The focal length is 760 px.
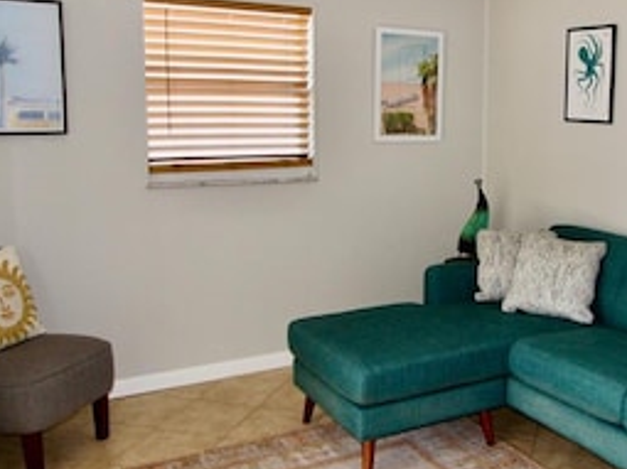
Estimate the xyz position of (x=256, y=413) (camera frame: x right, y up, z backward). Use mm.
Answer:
(-252, -863, -3830)

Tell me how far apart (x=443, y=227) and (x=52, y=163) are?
2.29 m

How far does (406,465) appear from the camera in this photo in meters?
3.23

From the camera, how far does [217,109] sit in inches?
161

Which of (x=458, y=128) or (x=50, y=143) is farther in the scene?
(x=458, y=128)

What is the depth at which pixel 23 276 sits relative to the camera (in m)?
3.64

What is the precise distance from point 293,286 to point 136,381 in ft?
3.14

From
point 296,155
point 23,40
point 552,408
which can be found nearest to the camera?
point 552,408

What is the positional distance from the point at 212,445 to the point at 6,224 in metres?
1.41

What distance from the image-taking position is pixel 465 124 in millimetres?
4715

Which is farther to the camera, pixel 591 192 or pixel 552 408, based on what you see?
pixel 591 192

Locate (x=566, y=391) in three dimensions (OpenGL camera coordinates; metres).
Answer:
(1.00, -0.62, -2.92)

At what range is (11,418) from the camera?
3.13m

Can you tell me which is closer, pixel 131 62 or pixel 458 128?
pixel 131 62

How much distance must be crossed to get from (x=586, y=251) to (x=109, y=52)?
8.23ft

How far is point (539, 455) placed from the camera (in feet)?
10.7

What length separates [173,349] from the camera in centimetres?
420

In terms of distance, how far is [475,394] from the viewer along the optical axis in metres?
3.22

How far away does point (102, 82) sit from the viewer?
3809 millimetres

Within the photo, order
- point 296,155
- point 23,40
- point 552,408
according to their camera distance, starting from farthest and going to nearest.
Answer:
point 296,155 → point 23,40 → point 552,408

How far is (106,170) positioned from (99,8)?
0.78 m

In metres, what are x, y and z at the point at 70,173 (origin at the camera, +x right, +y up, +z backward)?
(-1.15, 0.31, -3.83)

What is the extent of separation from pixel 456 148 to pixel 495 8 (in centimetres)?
92
